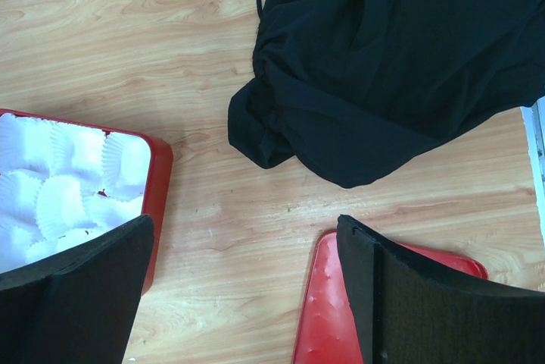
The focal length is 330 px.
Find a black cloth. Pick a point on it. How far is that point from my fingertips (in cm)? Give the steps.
Where the fingertips would meet: pixel (244, 223), depth: about 14.9 cm
Black cloth: pixel (386, 73), depth: about 31.5 cm
Forward = object depth - fingertip depth = 31.5 - 14.9 = 16.6 cm
Right of the fingertips: about 13.1 cm
Down from the fingertips: about -12.2 cm
Distance = sqrt(forward^2 + right^2 + down^2) = sqrt(16.6^2 + 13.1^2 + (-12.2)^2) = 24.4 cm
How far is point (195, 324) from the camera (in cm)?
37.5
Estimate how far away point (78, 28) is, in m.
0.37
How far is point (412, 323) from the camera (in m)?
0.08
